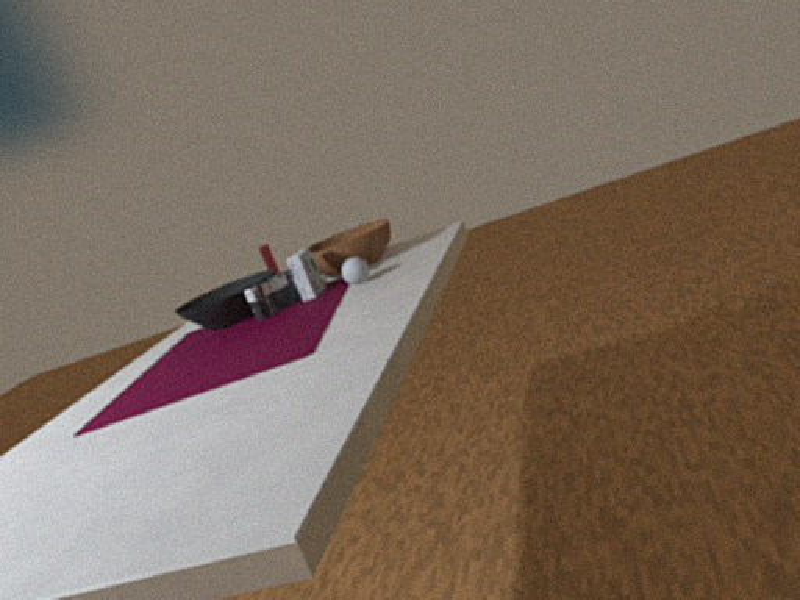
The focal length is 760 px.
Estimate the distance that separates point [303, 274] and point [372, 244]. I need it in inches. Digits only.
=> 5.3
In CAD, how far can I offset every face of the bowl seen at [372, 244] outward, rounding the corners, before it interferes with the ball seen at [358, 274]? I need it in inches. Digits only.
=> 2.4
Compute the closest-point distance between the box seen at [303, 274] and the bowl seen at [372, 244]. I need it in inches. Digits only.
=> 1.1
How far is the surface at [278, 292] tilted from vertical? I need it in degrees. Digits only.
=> 0
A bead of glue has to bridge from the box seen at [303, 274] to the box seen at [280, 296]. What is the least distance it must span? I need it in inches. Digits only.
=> 0.6
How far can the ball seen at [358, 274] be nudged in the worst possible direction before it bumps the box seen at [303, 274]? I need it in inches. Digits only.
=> 2.0
